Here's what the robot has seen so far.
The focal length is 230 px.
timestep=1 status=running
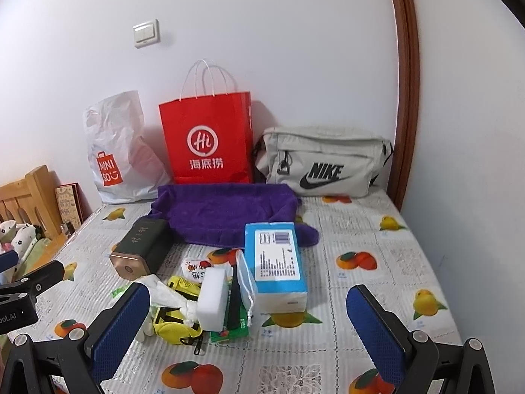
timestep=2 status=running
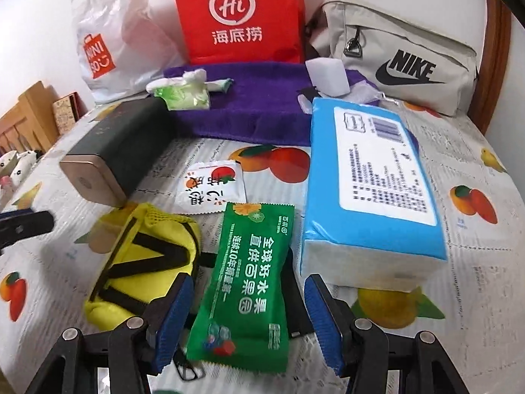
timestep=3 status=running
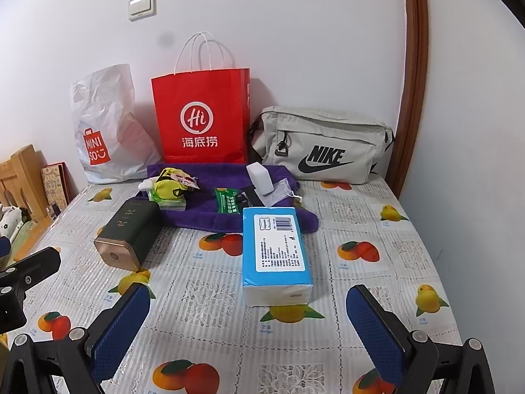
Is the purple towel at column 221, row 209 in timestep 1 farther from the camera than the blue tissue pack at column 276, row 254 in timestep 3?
yes

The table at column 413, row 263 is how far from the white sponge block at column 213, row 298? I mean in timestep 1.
~38.7 centimeters

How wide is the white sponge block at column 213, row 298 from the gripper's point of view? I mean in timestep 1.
~3.8 centimeters

